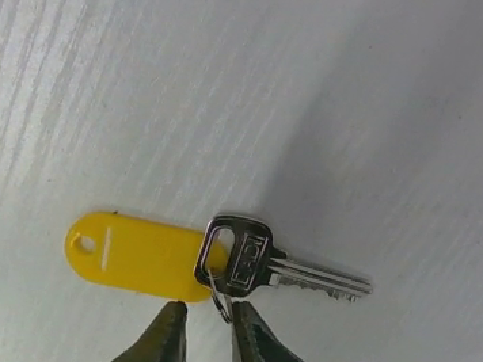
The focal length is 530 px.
Question: If the image is given a quarter turn counterclockwise, would the yellow tag located at (139, 255) end up above or below the silver key located at (257, 263)?
Answer: below

Question: Swiping on a touchscreen showing this image from the yellow tag located at (139, 255) straight over to the silver key located at (257, 263), would the swipe go right or left?
Answer: right

